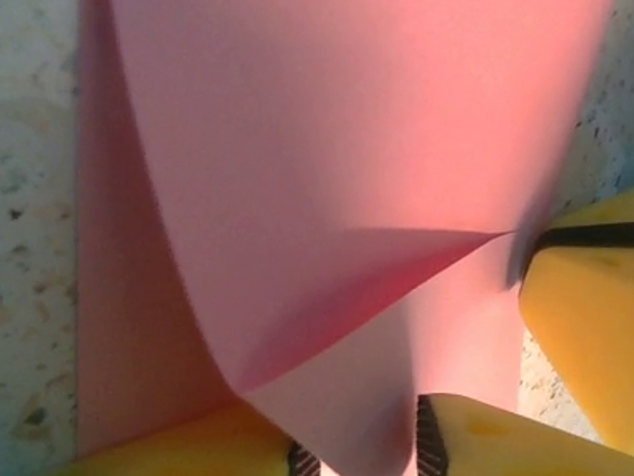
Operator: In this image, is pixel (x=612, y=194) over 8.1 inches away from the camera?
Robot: No
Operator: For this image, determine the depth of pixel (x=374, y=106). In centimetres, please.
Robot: 8.1 centimetres
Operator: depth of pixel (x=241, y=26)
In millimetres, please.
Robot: 64 millimetres
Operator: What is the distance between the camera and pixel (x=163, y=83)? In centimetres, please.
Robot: 6.2 centimetres
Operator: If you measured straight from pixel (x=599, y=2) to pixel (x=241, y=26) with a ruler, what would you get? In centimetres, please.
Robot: 7.8 centimetres
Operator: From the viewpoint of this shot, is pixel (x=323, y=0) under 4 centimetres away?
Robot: No
